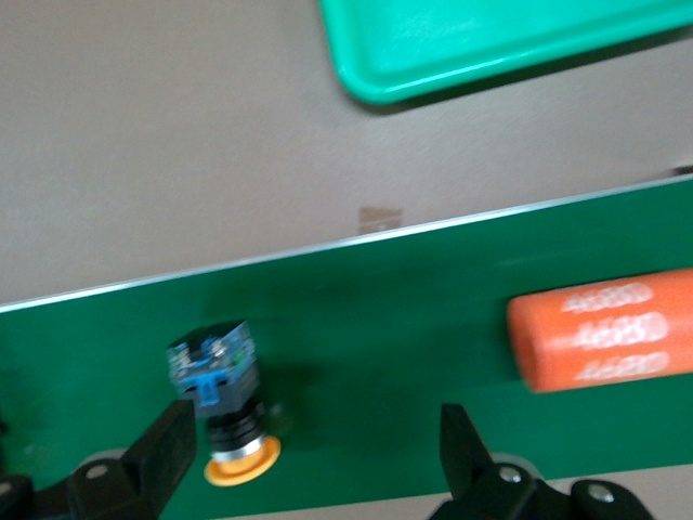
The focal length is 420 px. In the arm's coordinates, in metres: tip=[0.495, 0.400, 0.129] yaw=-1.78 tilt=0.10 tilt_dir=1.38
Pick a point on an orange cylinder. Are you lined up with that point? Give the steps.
Orange cylinder: pixel (624, 329)
Where the gripper would land: (340, 358)
Gap right in the picture ≈ 0.131 m
Gap up in the picture ≈ 0.025 m
Picture right, in the arm's axes = (cos(yaw), sin(yaw)) = (cos(-1.78), sin(-1.78)) = (-0.208, -0.978)
Picture up, in the arm's axes = (-sin(yaw), cos(yaw)) = (0.978, -0.208)
Move = gap right × picture right + gap up × picture up = 0.131 × (-0.208, -0.978) + 0.025 × (0.978, -0.208) = (-0.003, -0.133) m
Target = tip + move = (0.495, 0.400) + (-0.003, -0.133) = (0.492, 0.267) m
Length of the move = √((-0.003)² + (-0.133)²) = 0.133 m
Lined up (within 0.02 m)? 0.133 ≥ 0.02, so no
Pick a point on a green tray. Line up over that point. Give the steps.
Green tray: pixel (376, 329)
Where the gripper would land: (340, 358)
Gap right in the picture ≈ 0.020 m
Gap up in the picture ≈ 0.017 m
Picture right, in the arm's axes = (cos(yaw), sin(yaw)) = (cos(-1.78), sin(-1.78)) = (-0.208, -0.978)
Picture up, in the arm's axes = (-sin(yaw), cos(yaw)) = (0.978, -0.208)
Move = gap right × picture right + gap up × picture up = 0.020 × (-0.208, -0.978) + 0.017 × (0.978, -0.208) = (0.012, -0.023) m
Target = tip + move = (0.495, 0.400) + (0.012, -0.023) = (0.507, 0.377) m
Length of the move = √(0.012² + (-0.023)²) = 0.026 m
Lined up before the move (within 0.02 m)? 0.026 ≥ 0.02, so no
